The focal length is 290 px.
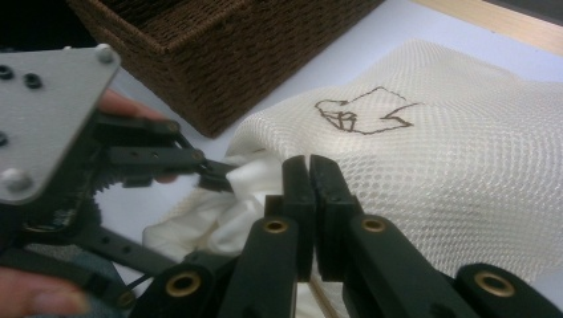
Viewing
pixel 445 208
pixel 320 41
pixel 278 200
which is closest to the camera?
pixel 278 200

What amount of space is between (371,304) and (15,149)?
0.11m

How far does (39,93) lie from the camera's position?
92 mm

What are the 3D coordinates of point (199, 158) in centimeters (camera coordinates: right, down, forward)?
(-5.0, 0.0, 17.7)

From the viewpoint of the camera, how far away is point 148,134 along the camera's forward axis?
0.562 ft

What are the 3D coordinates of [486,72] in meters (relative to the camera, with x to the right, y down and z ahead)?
(0.219, -0.093, 0.306)

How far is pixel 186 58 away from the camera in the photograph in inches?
9.16

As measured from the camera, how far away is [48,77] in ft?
0.31

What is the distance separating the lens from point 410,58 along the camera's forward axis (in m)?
0.33

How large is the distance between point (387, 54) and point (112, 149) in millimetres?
319

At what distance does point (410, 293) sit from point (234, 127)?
0.943 feet

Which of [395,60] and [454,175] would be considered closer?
[454,175]

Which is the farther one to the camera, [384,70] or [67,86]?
[384,70]

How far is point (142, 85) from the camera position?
376mm

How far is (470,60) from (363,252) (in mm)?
350

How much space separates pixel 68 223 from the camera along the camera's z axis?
4.91 inches

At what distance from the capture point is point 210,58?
0.815 feet
